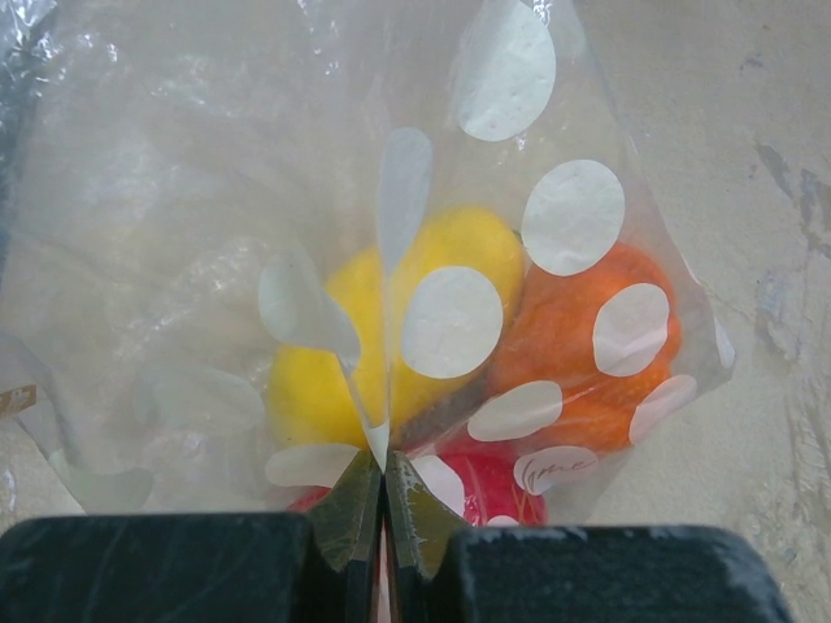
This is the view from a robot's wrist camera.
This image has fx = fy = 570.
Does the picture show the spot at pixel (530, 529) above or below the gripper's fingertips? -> Below
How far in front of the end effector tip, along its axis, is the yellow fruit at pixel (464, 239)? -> 39 mm
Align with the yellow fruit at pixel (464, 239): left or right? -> Right
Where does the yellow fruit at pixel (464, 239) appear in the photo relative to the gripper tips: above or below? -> Above
